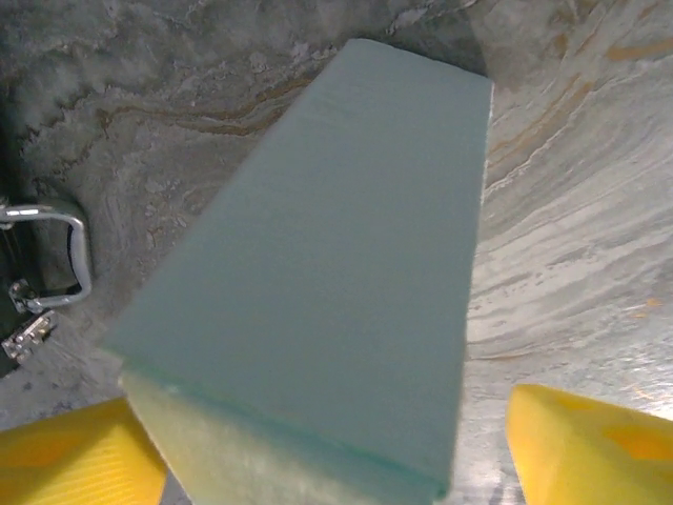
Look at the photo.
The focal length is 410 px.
- What left-right shift would put the TCP in line with the metal handle near [47, 209], in cm?
- Approximately 14.5 cm left.
- Along the approach direction, how far is the metal handle near [47, 209] past the fingertips, in cm?
- 12.4 cm from the fingertips.
